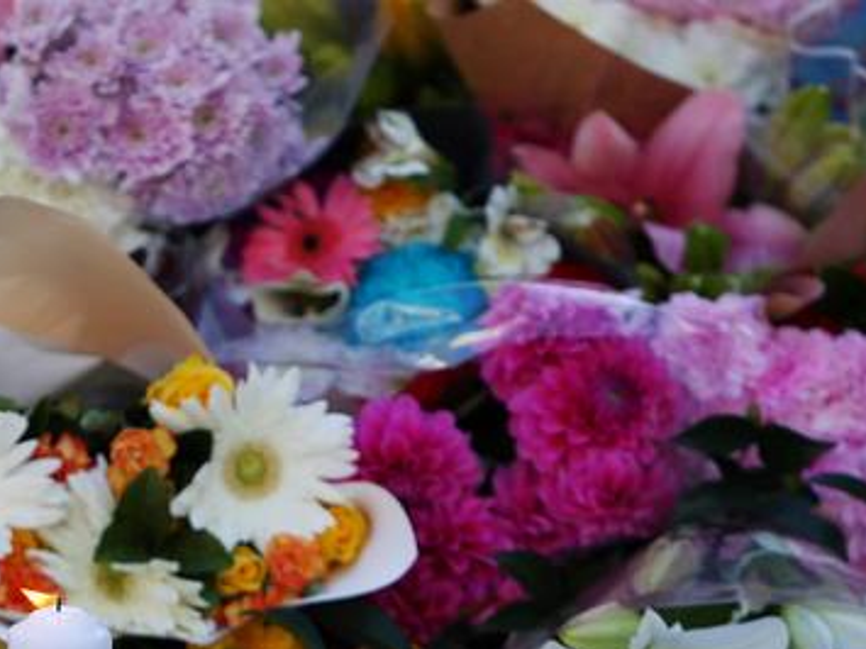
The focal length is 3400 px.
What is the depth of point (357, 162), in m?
1.91
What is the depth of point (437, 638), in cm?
172.1
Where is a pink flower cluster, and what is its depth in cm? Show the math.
Location: (435, 516)
Opposite edges: (401, 396), (464, 618)
Span in pixels = √((464 − 401)² + (618 − 396)²) = 231 px
True span ≈ 11.8 cm
Depth = focal length × true span / span in pixels = 3400 × 11.8 / 231 = 173.7 cm
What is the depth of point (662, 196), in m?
1.90
